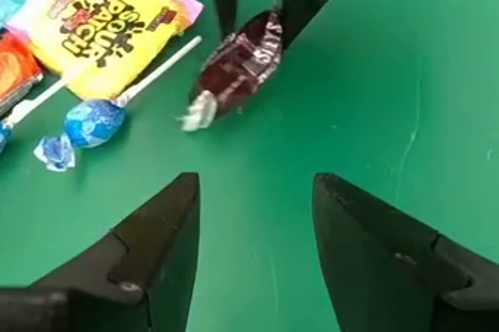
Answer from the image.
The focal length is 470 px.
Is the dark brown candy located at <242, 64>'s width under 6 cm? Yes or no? yes
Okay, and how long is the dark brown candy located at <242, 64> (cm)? 6.0 cm
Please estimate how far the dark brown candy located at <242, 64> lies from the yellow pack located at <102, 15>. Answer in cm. 8.2 cm
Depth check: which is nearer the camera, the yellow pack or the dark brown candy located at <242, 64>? the dark brown candy
